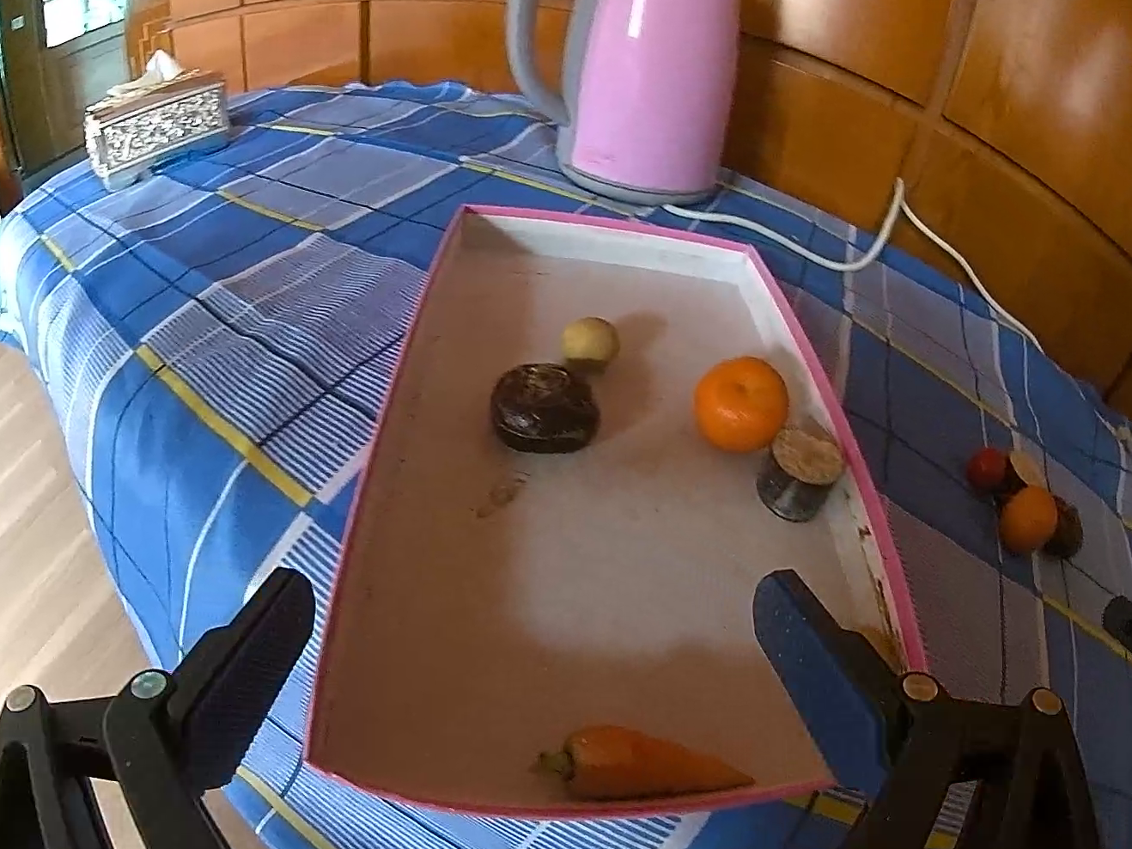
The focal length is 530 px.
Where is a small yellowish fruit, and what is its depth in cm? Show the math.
Location: (589, 340)
Opposite edges: (560, 345), (619, 345)
Apparent size = 619 − 560 = 59 px
Actual size ≈ 2.8 cm
Distance from the camera = focal length × actual size ÷ apparent size = 530 × 2.8 ÷ 59 = 25.2 cm
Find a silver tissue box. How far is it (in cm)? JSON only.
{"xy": [157, 121], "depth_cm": 40.7}
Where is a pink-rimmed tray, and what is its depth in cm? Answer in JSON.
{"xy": [400, 418], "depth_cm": 20.3}
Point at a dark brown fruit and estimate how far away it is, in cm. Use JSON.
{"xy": [544, 409], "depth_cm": 20.1}
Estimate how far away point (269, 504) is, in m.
0.19
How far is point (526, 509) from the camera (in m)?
0.20
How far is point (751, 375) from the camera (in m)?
0.21
